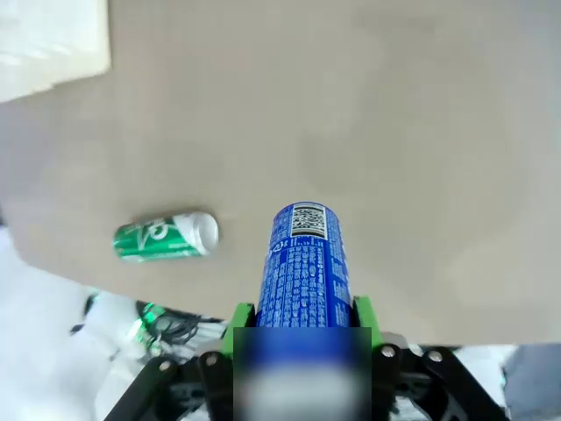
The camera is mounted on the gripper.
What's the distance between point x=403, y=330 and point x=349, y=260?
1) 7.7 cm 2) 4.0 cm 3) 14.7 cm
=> 3) 14.7 cm
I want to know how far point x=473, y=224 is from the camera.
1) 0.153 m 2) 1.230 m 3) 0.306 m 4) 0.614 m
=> 3) 0.306 m
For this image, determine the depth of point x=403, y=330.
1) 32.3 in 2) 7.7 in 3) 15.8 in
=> 3) 15.8 in
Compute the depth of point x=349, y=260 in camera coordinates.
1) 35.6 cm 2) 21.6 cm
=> 1) 35.6 cm
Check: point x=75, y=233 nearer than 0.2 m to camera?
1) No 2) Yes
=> 1) No
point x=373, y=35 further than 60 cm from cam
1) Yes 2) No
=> 2) No
